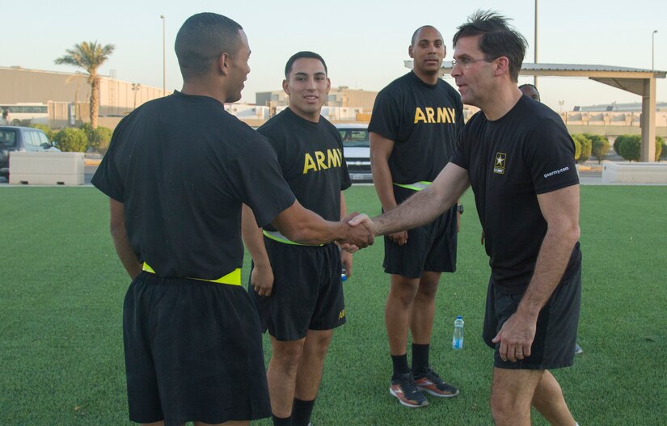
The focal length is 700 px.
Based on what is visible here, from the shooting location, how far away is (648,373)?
4.92 metres

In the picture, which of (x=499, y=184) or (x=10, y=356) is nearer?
(x=499, y=184)

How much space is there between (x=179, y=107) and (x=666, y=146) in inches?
1546

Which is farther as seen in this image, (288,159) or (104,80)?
(104,80)

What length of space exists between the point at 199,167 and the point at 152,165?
21cm

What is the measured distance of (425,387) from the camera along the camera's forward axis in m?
4.71

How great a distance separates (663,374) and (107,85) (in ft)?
258

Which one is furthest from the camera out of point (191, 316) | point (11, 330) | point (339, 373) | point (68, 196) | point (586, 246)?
point (68, 196)

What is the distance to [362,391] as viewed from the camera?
15.3ft

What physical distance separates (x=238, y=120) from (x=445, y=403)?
2586mm

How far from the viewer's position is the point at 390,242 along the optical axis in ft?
15.6

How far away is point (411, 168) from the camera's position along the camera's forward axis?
4762 mm

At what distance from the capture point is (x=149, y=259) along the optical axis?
9.32 ft

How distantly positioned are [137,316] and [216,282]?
36 cm

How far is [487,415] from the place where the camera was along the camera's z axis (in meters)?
4.29

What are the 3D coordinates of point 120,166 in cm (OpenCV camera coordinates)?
(-86, -19, 285)

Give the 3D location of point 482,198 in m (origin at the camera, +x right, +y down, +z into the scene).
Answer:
(0.70, -0.07, 3.31)

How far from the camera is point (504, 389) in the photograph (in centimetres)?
305

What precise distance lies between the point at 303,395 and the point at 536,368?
152cm

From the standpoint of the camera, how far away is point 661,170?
62.1 ft

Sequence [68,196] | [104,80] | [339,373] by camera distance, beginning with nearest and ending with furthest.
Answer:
[339,373] → [68,196] → [104,80]

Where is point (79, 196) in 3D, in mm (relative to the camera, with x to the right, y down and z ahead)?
(-5750, -366, 15930)

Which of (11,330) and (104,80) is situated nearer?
(11,330)
